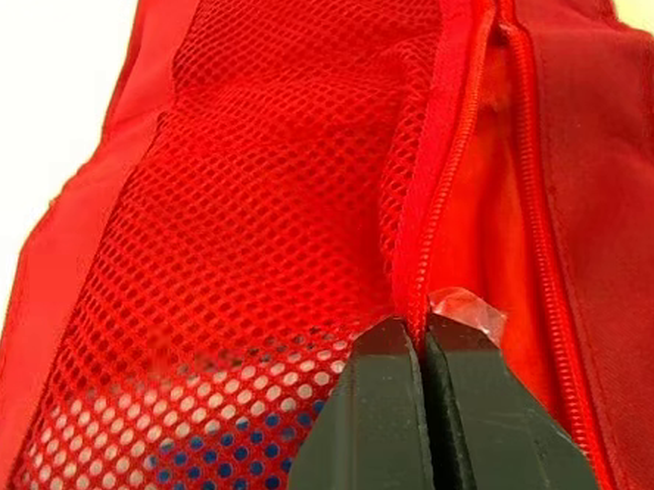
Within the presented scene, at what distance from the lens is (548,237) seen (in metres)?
0.123

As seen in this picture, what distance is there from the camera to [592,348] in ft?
0.356

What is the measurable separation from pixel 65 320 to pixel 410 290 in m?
0.083

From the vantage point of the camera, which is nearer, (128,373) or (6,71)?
(128,373)

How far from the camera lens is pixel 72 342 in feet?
0.416

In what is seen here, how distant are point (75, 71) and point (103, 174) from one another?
9.8 cm

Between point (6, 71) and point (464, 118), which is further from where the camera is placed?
point (6, 71)

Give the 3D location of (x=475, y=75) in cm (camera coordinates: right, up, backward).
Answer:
(3.5, 3.9, -13.4)

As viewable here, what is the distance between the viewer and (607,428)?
0.326 feet

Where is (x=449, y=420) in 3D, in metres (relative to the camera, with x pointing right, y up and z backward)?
(0.014, -0.020, -0.065)

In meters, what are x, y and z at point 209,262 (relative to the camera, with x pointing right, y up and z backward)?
(-0.025, -0.004, -0.128)

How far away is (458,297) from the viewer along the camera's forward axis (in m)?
0.113

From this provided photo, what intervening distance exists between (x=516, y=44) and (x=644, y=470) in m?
0.103

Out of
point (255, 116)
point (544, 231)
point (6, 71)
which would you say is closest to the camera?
point (544, 231)

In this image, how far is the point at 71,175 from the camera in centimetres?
19.5

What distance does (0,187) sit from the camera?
8.16 inches

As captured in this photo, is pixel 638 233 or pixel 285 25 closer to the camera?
pixel 638 233

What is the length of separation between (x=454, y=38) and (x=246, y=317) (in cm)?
8.8

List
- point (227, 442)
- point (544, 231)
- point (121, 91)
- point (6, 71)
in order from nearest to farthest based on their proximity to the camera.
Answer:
1. point (227, 442)
2. point (544, 231)
3. point (121, 91)
4. point (6, 71)

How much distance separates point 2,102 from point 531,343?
0.233m

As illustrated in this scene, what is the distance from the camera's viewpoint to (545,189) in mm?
129

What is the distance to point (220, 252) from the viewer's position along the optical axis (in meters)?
0.129

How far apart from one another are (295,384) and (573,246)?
66mm
